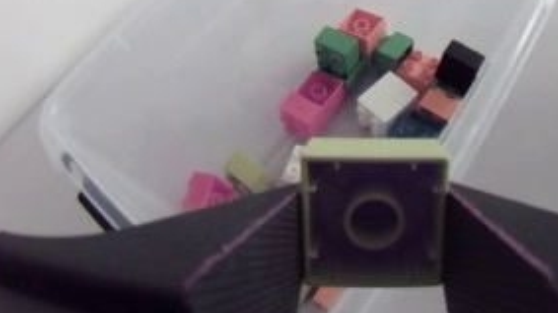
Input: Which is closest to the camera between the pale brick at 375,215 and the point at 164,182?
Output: The pale brick at 375,215
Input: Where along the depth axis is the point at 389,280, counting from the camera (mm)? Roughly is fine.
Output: 96 millimetres
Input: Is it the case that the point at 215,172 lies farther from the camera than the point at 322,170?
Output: Yes
